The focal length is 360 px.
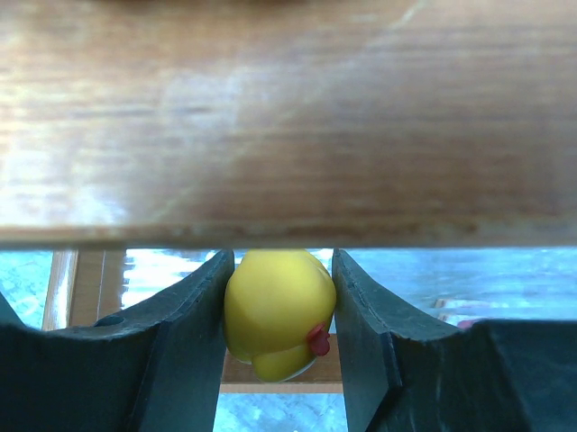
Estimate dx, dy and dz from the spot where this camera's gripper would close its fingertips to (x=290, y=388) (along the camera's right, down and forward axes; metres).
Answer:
(0.002, 0.118, 0.126)

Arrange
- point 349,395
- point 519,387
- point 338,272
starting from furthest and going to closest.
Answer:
point 338,272 > point 349,395 > point 519,387

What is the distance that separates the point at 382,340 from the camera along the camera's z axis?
2.40 inches

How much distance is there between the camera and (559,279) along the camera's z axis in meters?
0.303

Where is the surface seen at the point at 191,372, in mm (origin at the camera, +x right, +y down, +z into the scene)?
(-26, 40, 88)

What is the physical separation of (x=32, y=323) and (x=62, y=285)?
0.224 meters

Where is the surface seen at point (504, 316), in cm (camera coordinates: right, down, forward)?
(17.8, 8.7, 29.8)

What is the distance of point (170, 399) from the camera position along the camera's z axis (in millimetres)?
74

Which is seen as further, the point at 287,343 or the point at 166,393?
the point at 287,343

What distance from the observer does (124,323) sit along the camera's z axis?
73 mm

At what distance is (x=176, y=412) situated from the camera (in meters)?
0.079

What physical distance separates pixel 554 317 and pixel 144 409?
1.124 ft

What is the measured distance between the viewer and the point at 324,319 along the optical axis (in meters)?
0.118

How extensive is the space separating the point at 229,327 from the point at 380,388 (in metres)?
0.063

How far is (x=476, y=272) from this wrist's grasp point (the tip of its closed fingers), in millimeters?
228

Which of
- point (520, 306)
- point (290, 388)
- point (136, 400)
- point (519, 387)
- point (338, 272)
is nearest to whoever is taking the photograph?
point (519, 387)

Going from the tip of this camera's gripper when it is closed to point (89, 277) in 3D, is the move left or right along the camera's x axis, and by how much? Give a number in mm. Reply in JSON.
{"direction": "left", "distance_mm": 84}

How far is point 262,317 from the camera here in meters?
0.111

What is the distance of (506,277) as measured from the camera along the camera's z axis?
0.997 ft

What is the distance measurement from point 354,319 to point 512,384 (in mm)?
61

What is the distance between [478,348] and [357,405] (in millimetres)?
62

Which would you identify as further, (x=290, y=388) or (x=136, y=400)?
(x=290, y=388)

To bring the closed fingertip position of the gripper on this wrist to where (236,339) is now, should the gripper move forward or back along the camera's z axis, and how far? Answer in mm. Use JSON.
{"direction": "back", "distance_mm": 35}

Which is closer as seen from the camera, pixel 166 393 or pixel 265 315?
pixel 166 393

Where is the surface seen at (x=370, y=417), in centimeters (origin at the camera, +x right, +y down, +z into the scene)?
(1.6, 4.4, 7.5)

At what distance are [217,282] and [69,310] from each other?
72 millimetres

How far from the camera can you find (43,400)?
0.042 m
